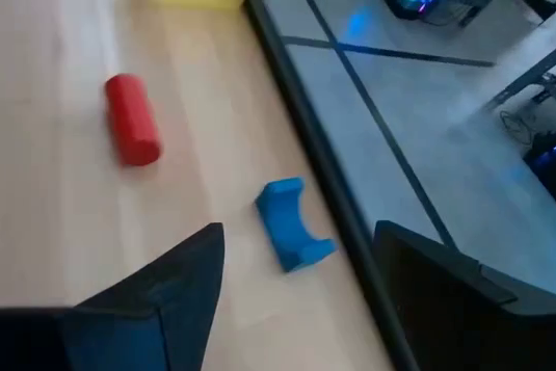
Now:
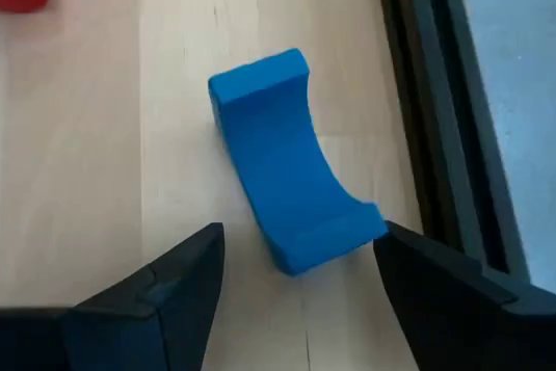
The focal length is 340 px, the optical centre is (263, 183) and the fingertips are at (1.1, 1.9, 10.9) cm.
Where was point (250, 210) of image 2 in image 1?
[271, 244]
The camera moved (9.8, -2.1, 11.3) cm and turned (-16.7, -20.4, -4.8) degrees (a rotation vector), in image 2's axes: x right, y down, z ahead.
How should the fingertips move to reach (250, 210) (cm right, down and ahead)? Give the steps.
Same point in image 1: (271, 244)
Lens distortion: small
With the camera's turn undone = (271, 244) rotated by (16.7, 20.4, 4.8) degrees = (397, 150)
Shift in x = 397 - 250 = 147 px
Pixels from centre = 397 - 263 = 134 px
Depth = (focal length × move right - pixels from centre × move ahead) / shift = (340 × 9.8 - 134 × 11.3) / 147 = (3332 - 1514.2) / 147 = 1817.8 / 147 = 12.4 cm
Right of the camera = (x - centre x) × depth / focal length = (250 - 263) × 12.4 / 340 = -0.5 cm
Down from the camera = (y - centre y) × depth / focal length = (210 - 183) × 12.4 / 340 = 1.0 cm
Offset = (right, down, depth) - fingertips = (-0.5, 1.0, 12.4) - (1.1, 1.9, 10.9) = (-1.6, -0.9, 1.5) cm
If I closed now, would that point be between the fingertips? no
